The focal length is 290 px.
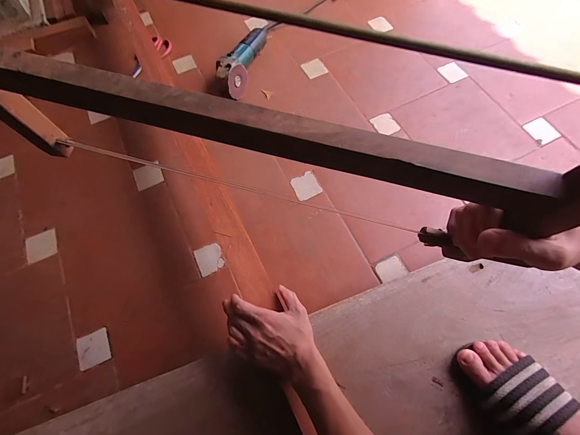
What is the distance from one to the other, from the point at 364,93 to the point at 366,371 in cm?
77.1

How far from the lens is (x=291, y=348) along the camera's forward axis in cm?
40.4

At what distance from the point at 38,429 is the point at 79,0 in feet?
4.50

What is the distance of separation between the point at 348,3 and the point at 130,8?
0.74 meters

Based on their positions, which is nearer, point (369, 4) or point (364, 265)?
point (364, 265)

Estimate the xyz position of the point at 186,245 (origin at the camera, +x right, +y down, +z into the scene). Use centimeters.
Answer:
(-26.0, 6.9, 71.1)

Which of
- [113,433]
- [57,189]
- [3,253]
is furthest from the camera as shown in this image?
[57,189]

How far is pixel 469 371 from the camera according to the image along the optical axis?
44.8 cm

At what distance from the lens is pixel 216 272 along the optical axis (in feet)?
2.23

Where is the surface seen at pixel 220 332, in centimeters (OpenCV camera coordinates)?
(-15.3, 25.1, 62.0)

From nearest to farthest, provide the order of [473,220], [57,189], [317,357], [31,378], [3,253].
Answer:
[473,220], [317,357], [31,378], [3,253], [57,189]

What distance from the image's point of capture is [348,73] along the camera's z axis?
0.92 m

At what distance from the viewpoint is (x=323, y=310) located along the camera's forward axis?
52.4cm

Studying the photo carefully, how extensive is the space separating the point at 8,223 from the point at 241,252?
69.3 centimetres

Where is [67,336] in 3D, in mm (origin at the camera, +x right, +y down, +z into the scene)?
(-495, 266, 629)

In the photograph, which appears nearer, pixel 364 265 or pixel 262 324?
pixel 262 324

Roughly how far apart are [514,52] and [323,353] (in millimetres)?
1149

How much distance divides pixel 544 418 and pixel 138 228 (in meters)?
0.83

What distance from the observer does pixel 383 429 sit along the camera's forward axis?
0.45 meters

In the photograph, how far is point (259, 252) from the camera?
688mm

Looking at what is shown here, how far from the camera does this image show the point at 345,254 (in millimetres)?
701

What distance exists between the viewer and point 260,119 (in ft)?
0.71

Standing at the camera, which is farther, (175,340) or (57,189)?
(57,189)
